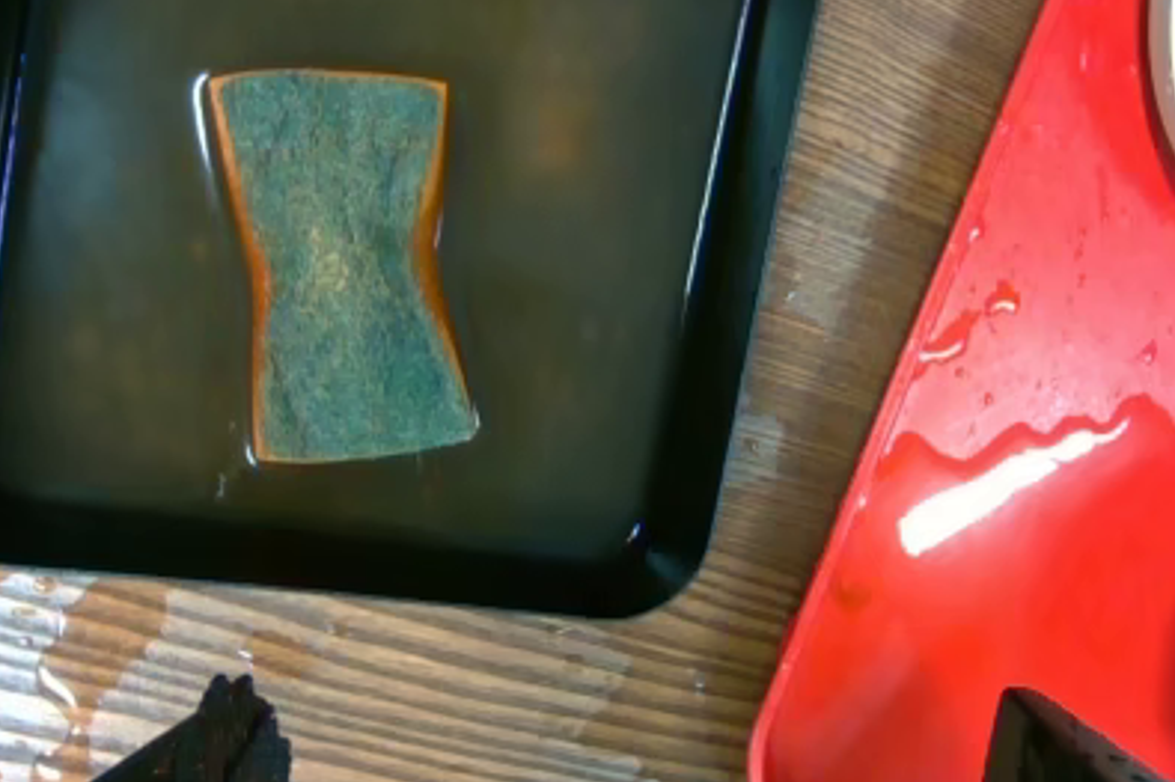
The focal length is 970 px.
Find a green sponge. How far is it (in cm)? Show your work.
Position in the image: (325, 132)
Opposite edges: (325, 71), (363, 456)
Size in the image = sqrt((363 - 325)^2 + (456 - 71)^2) = 387 px
Real size ≈ 9.0 cm
Distance = focal length * real size / size in the image = 970 * 9.0 / 387 = 22.6 cm
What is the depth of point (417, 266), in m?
0.235
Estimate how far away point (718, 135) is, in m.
0.274
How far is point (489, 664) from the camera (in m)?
0.283
